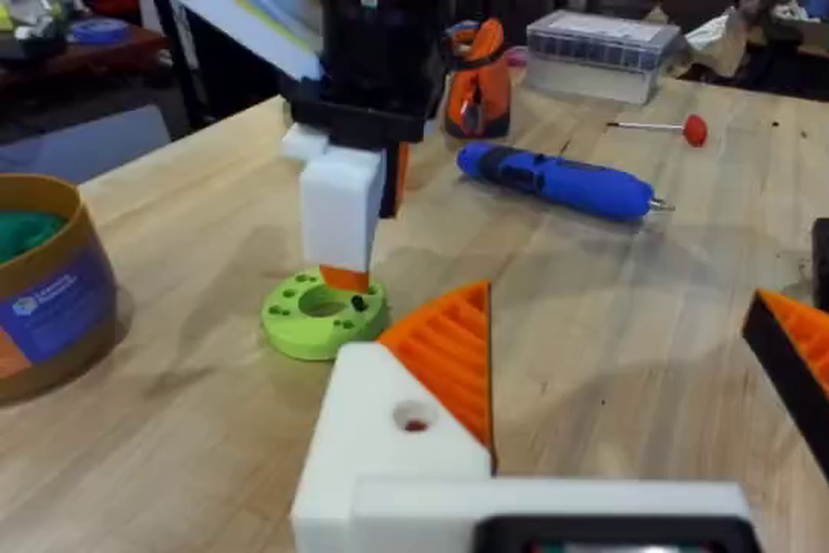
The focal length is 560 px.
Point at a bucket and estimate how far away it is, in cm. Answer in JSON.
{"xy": [45, 292], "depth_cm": 32.9}
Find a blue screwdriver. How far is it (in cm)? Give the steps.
Pixel: (561, 175)
Opposite edges: (552, 203), (563, 158)
Size in the image = √((563 − 552)² + (203 − 158)²) = 46 px
True size ≈ 4.5 cm
Depth = focal length × true size ÷ size in the image = 560 × 4.5 ÷ 46 = 54.8 cm
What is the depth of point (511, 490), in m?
0.10
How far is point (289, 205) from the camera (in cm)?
55.5
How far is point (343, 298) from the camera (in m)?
0.43
